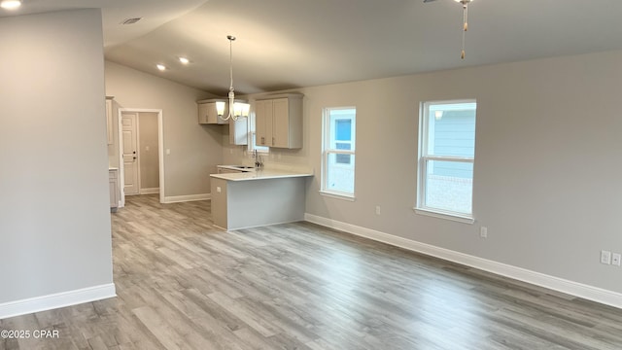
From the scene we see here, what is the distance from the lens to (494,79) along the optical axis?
15.5 ft

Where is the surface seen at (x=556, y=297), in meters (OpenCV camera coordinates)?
(2.31, 1.16, 4.11)

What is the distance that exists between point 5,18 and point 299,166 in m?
4.90

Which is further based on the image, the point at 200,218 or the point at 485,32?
the point at 200,218

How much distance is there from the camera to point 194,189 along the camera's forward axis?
9906 millimetres

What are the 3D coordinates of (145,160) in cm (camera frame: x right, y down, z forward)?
(-407, -35, 1073)

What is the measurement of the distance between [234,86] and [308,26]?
403cm

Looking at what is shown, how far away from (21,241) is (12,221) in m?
0.19

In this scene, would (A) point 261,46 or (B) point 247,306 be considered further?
(A) point 261,46

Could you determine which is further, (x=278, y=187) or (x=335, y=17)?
(x=278, y=187)

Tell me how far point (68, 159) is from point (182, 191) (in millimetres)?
6011

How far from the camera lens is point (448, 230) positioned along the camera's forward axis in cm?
533

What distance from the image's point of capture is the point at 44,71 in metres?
3.64

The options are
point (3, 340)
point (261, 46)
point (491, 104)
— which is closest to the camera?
point (3, 340)

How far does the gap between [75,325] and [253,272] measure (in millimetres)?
1822

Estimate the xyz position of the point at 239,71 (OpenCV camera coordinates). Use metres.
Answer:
(-1.20, -1.74, 7.33)

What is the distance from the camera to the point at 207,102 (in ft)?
30.8

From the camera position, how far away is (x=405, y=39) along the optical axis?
14.9ft

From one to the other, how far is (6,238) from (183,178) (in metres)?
6.16

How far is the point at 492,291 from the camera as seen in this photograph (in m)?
4.27

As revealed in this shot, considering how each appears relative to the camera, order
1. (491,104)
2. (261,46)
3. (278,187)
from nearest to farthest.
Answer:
(491,104), (261,46), (278,187)

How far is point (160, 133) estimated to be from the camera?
936 cm

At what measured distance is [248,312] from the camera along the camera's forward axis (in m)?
3.73
